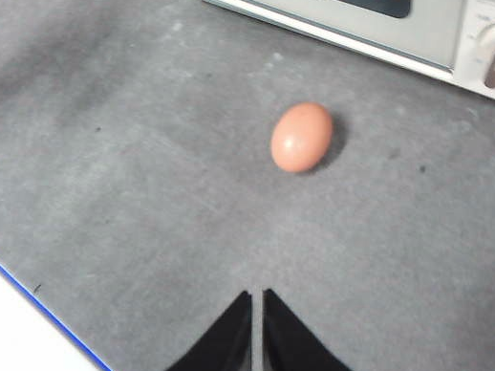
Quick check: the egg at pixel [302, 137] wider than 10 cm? Nope.
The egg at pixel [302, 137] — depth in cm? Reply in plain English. Judging by eye, the egg at pixel [302, 137] is 32.2 cm from the camera.
